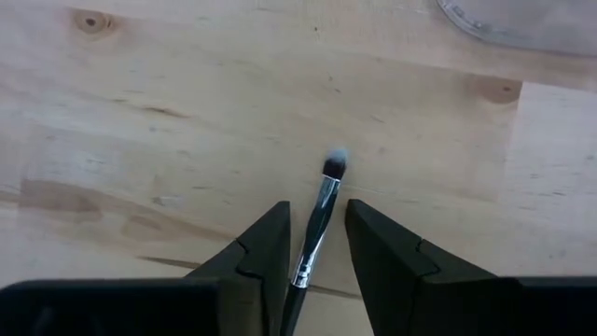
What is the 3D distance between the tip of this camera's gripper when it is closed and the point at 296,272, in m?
0.023

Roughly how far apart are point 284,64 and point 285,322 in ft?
0.305

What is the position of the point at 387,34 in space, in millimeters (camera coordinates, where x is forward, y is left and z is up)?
(102, -31, 45)

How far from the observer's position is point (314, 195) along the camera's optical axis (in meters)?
0.108

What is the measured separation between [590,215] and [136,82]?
0.166 metres

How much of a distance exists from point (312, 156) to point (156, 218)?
6.2 centimetres

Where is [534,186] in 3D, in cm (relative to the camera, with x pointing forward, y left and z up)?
(10.5, -8.3, -0.7)

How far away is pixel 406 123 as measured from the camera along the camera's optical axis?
0.105 meters

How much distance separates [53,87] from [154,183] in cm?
5.0

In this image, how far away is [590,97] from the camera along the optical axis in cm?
10.1

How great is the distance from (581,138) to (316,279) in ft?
0.340

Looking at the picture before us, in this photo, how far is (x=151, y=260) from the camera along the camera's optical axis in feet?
0.371

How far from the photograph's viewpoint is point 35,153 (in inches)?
4.39

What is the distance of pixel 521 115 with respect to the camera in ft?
0.337

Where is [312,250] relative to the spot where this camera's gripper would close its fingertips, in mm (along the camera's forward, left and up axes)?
(0, 5, -12)

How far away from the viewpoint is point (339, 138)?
0.349 feet

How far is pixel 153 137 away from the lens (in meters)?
0.109

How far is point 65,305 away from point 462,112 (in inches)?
4.47

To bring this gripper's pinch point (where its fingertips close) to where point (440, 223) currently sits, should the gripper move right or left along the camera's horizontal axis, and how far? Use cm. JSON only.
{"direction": "right", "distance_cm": 4.0}

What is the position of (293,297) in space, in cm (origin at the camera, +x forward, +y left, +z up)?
(11.1, 0.1, -4.8)

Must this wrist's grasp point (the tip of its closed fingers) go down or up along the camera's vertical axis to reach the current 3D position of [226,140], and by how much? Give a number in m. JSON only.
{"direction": "up", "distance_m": 0.027}

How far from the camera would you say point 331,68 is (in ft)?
0.342
